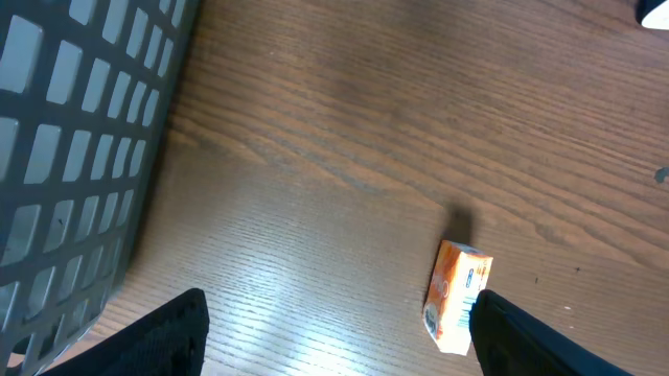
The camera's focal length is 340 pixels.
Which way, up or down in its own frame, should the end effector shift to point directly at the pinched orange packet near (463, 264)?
down

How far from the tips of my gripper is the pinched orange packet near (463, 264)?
roughly 0.176 metres

